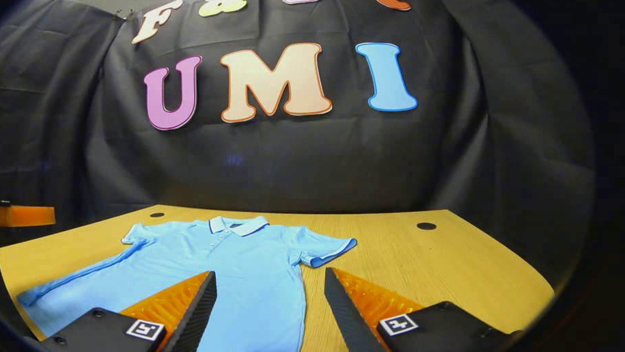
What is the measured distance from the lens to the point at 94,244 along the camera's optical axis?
30.6 cm

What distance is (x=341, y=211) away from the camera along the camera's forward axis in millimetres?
690

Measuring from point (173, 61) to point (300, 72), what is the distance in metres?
0.535

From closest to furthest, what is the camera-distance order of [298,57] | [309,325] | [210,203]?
[309,325] < [298,57] < [210,203]

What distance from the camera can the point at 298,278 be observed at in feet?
1.024

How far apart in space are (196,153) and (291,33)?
60.7 cm

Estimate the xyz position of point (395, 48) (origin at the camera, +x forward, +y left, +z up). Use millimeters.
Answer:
(597, -316, 489)

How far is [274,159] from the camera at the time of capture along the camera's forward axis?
26.64 inches

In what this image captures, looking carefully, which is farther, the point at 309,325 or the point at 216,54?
the point at 216,54

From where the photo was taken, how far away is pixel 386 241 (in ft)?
1.491

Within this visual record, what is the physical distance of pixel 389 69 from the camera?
1.998 feet

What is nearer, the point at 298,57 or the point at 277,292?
the point at 277,292

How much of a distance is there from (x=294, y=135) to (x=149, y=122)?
0.591 m

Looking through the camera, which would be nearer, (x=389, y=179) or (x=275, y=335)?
(x=275, y=335)

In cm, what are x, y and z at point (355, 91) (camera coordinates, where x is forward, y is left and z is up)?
(63.1, -14.5, 29.4)

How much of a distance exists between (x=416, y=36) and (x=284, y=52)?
0.509m

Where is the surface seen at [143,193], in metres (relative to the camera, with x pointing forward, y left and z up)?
(0.724, 0.714, -0.084)

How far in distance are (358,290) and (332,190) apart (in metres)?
0.569

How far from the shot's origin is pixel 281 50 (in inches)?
25.05

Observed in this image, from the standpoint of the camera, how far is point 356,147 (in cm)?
65.3

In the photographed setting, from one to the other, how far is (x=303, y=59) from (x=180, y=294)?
74.7 centimetres

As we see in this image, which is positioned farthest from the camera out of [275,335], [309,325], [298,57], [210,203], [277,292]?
[210,203]

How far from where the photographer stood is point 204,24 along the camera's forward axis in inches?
24.50
